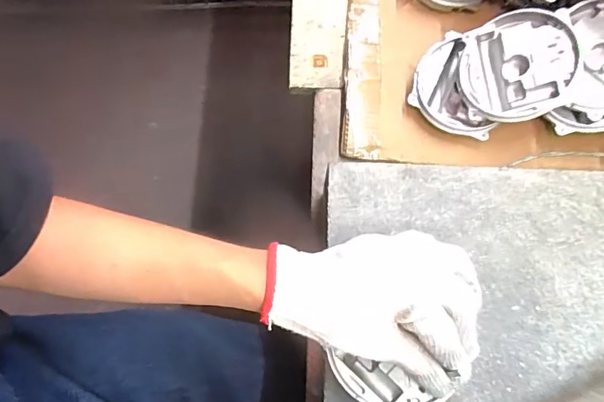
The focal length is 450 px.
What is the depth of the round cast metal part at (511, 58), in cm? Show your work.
Endpoints: (458, 65), (579, 65)
Real size ≈ 12.3 cm
Size in the image = 579 - 458 = 121 px
Distance from the camera = focal length * real size / size in the image = 450 * 12.3 / 121 = 45.7 cm
